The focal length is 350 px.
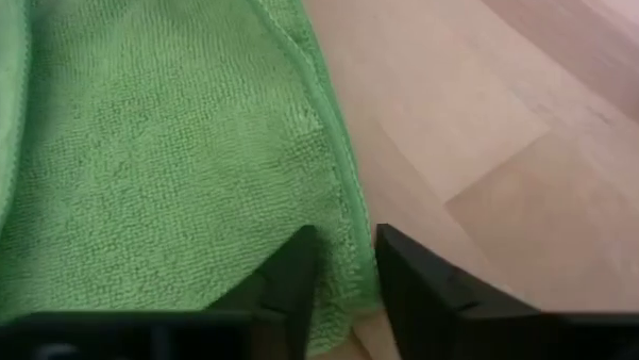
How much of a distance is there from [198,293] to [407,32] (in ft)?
0.395

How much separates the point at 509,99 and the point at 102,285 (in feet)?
0.504

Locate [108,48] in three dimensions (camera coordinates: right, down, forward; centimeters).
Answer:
(-8.7, -5.4, 14.2)

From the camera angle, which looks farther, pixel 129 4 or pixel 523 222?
pixel 129 4

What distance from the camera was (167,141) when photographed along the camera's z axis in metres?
0.130

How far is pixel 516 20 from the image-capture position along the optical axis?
127 millimetres

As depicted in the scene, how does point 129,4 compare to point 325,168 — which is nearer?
point 325,168

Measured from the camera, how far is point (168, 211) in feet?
0.401

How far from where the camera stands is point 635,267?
9.8 cm

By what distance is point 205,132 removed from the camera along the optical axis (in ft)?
0.424

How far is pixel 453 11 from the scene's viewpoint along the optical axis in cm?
13.1

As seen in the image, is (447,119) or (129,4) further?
(129,4)

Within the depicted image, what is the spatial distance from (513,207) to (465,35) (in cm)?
6.6

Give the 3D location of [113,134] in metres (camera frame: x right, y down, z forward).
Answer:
(-0.080, -0.017, 0.133)

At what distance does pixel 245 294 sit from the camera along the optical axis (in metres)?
0.063

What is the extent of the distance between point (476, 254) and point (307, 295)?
5.7cm

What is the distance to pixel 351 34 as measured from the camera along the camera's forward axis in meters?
0.134

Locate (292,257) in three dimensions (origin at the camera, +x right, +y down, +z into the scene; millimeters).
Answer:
(-6, 18, 81)

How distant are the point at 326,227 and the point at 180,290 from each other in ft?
0.174

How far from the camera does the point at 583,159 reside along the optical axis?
0.109 meters

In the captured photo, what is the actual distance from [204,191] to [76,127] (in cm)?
6.2
